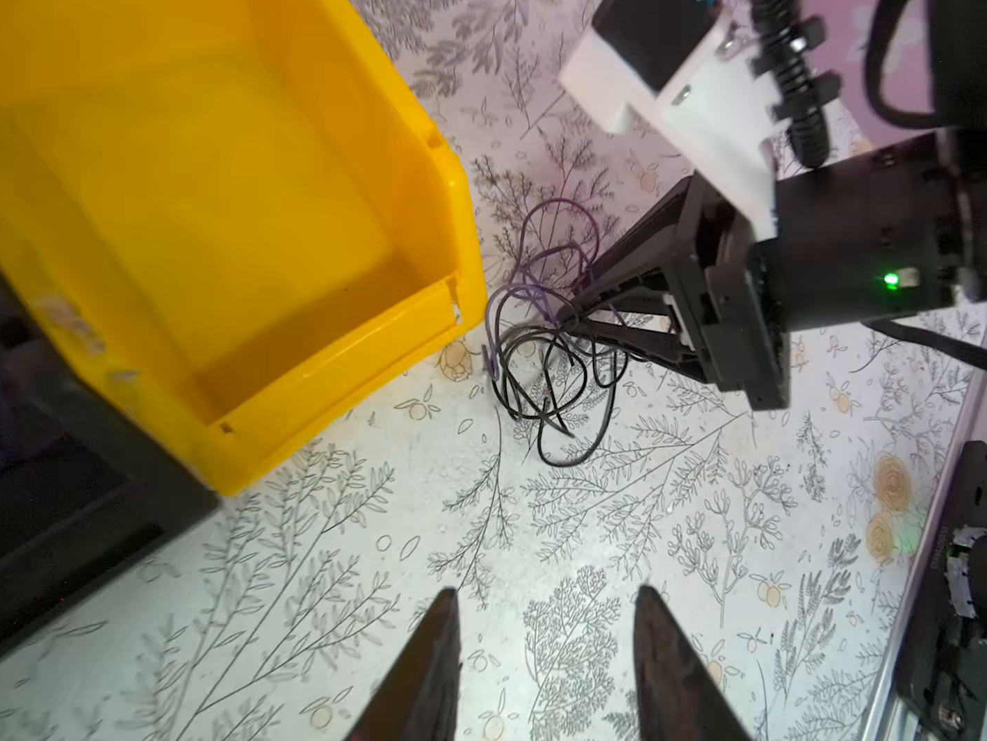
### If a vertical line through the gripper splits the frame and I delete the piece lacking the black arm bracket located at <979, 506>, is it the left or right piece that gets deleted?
left

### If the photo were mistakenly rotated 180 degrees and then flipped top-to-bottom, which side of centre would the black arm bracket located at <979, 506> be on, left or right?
left

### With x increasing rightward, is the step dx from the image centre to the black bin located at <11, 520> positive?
no

